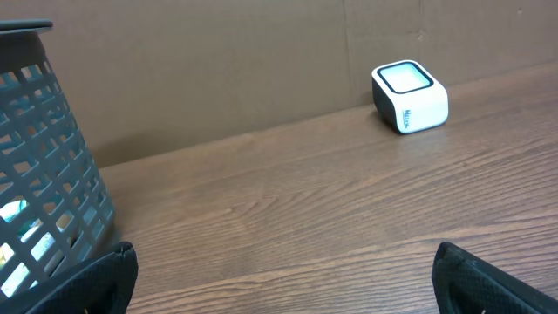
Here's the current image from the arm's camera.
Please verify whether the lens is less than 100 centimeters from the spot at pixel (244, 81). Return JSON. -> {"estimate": true}
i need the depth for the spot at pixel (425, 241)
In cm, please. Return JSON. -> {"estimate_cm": 28.8}
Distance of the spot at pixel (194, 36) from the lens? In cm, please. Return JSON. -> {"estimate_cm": 55.2}
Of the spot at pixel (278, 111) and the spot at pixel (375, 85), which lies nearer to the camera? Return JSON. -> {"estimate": "spot at pixel (375, 85)"}
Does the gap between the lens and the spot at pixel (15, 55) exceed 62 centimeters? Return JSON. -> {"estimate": false}
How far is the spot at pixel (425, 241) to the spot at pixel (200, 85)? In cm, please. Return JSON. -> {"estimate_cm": 50.6}
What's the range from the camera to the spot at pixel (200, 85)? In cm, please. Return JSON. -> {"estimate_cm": 59.9}
